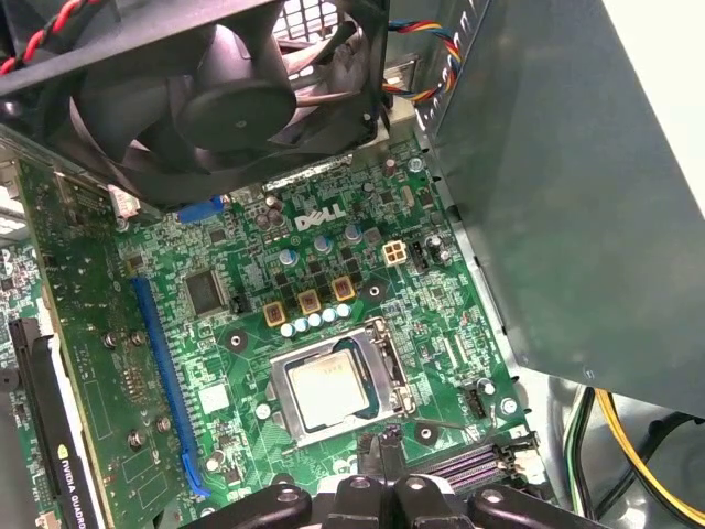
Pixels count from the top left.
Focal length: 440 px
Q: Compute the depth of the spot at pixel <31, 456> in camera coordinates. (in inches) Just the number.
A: 8.5
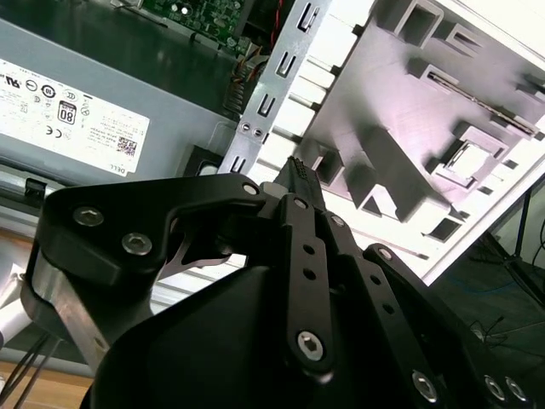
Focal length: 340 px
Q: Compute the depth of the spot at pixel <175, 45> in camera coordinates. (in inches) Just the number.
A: 11.5
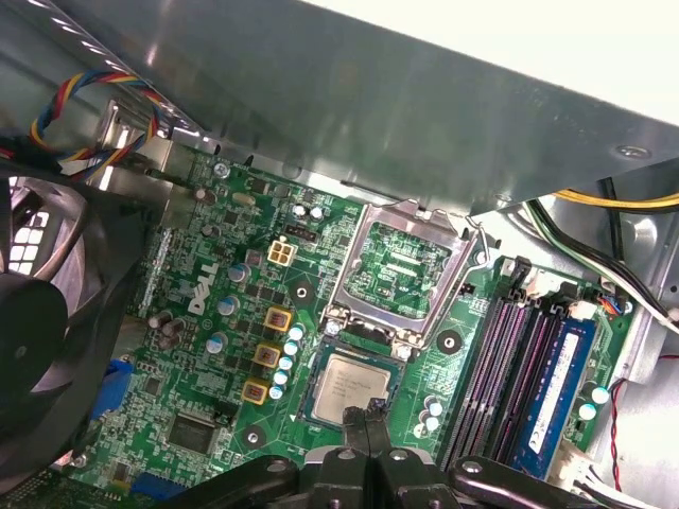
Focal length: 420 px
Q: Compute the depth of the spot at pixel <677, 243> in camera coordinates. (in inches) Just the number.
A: 8.1
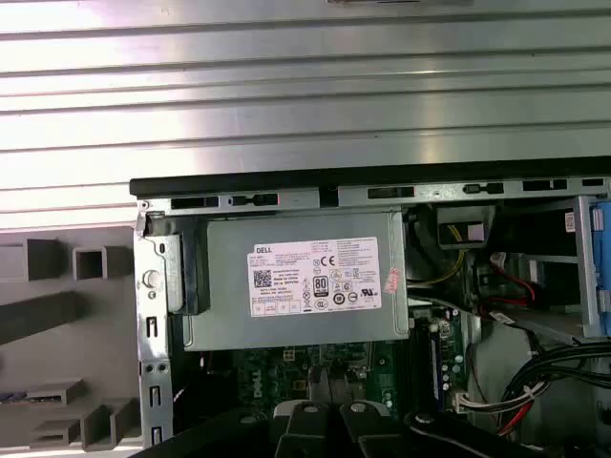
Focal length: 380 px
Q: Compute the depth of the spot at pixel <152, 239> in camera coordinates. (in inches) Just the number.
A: 8.3
